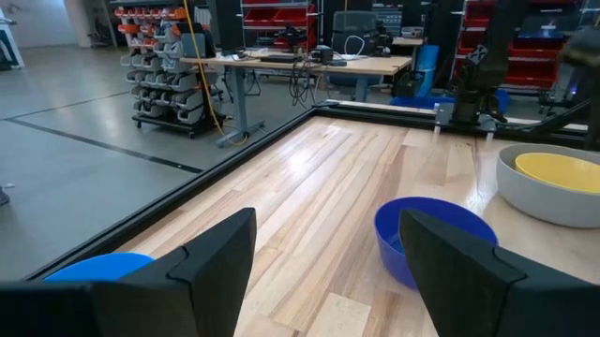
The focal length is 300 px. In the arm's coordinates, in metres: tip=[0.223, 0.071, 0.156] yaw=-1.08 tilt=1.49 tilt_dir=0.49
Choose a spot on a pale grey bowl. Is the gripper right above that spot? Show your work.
Pale grey bowl: pixel (549, 191)
Where the gripper would land: below the picture
Offset right in the picture ≈ 0.294 m
Offset up in the picture ≈ 0.232 m
Picture right, in the arm's axes = (cos(yaw), sin(yaw)) = (cos(-1.08), sin(-1.08)) = (0.471, -0.882)
Picture up, in the arm's axes = (-sin(yaw), cos(yaw)) = (0.882, 0.471)
Move = offset right * picture right + offset up * picture up = 0.294 * (0.471, -0.882) + 0.232 * (0.882, 0.471) = (0.343, -0.150) m
Target = tip + move = (0.223, 0.071) + (0.343, -0.150) = (0.566, -0.079) m
Distance to move = sqrt(0.343^2 + (-0.150)^2) = 0.374 m
Lined up (within 0.02 m)? 0.374 >= 0.02, so no
